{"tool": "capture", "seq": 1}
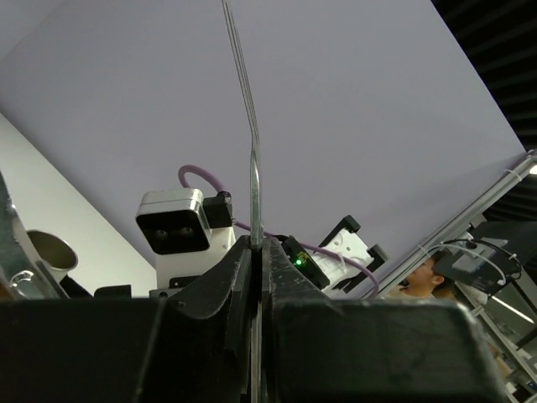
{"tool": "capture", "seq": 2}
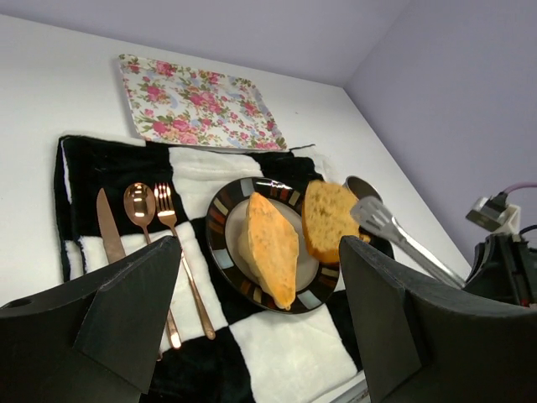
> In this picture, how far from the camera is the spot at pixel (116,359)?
3.5 inches
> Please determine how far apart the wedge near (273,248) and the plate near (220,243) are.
2.8 inches
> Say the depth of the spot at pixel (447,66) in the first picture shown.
31.0 inches
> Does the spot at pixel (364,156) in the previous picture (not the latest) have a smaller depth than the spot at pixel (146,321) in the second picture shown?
no
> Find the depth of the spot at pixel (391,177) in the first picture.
32.5 inches
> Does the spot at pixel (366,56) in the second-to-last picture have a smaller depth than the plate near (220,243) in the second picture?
no
